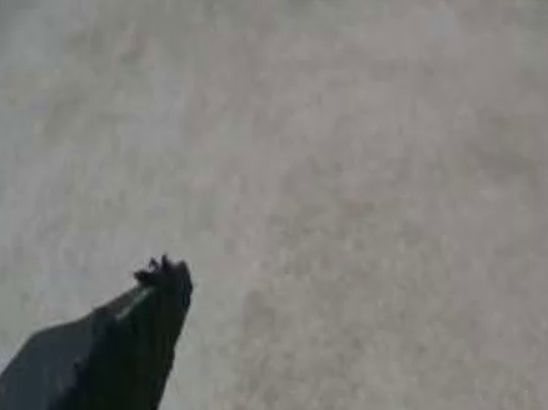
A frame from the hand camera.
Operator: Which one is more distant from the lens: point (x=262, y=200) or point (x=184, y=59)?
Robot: Point (x=184, y=59)
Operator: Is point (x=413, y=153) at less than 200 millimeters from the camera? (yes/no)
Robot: No
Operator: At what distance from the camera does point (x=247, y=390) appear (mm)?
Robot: 417 millimeters
